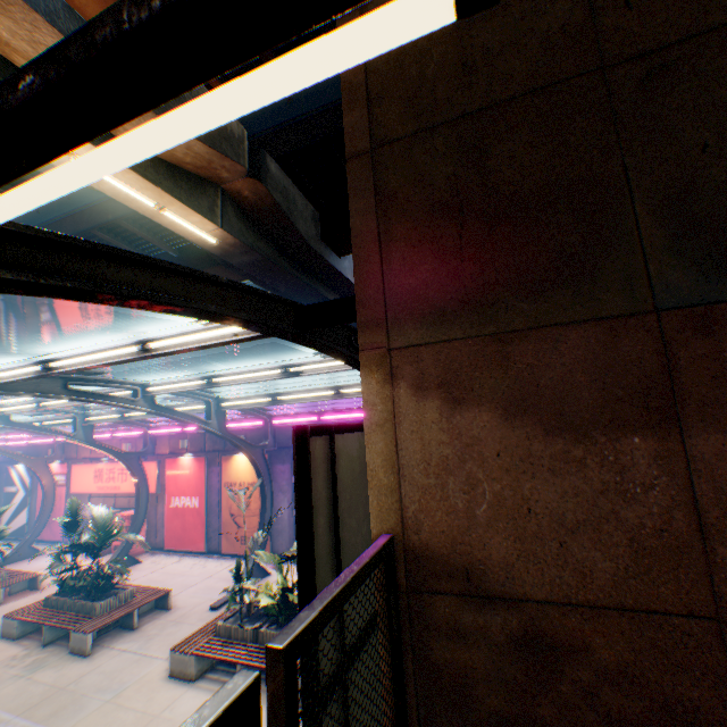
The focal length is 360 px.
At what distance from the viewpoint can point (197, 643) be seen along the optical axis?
8812 mm

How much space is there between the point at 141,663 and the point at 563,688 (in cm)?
1147

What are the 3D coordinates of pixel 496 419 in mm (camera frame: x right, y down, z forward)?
(787, 332, 2145)

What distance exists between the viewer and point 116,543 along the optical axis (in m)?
17.9

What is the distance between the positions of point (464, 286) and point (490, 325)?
304 millimetres

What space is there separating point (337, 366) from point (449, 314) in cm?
605

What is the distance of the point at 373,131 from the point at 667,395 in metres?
2.57

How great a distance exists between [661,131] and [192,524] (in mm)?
20430

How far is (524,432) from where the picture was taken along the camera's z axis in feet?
6.83

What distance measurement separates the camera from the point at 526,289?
218 centimetres

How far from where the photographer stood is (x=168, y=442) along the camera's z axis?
18844 mm

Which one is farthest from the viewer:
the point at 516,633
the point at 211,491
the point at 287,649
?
the point at 211,491

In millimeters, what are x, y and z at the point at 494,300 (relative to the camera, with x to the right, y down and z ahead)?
(808, -388, 2238)

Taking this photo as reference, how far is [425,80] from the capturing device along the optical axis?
2.62m

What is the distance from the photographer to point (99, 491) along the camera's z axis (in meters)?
19.9

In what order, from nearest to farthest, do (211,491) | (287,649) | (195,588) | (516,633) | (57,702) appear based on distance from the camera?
1. (287,649)
2. (516,633)
3. (57,702)
4. (195,588)
5. (211,491)

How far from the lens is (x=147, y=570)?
617 inches

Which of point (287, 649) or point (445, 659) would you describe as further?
point (445, 659)

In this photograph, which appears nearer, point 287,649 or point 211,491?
point 287,649

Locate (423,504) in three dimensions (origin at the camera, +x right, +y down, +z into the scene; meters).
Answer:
(0.37, 0.87, 2.23)

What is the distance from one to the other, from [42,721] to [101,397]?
6736 millimetres

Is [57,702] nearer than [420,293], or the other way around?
[420,293]

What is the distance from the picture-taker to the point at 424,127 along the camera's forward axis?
2.57 m
